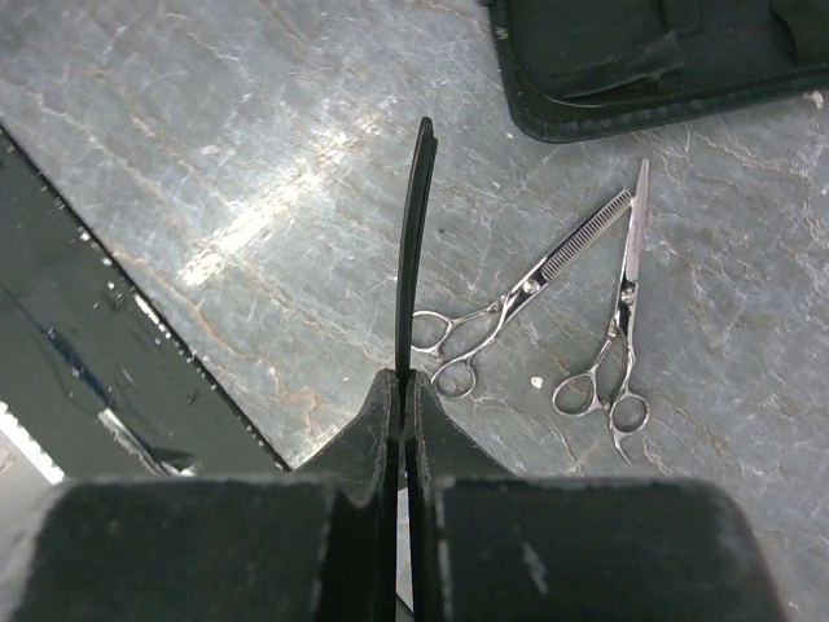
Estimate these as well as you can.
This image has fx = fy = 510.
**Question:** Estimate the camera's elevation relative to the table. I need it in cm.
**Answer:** approximately 28.3 cm

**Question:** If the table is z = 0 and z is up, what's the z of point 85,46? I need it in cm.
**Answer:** approximately 0.0 cm

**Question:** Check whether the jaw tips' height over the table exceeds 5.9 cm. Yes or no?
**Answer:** yes

